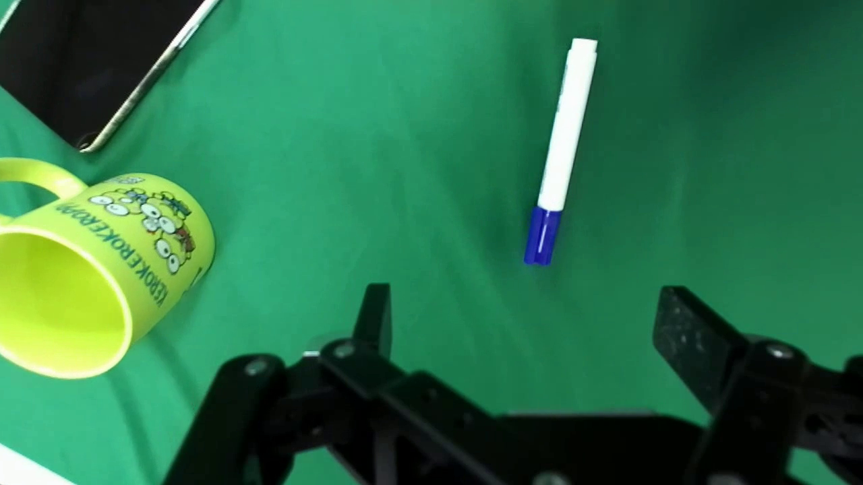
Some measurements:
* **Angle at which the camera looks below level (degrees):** 66°
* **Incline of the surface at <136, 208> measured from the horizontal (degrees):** 90°
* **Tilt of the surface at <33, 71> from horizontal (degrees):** 0°
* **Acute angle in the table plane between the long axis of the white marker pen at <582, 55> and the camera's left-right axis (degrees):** 82°
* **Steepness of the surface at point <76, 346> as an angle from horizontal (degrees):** 79°
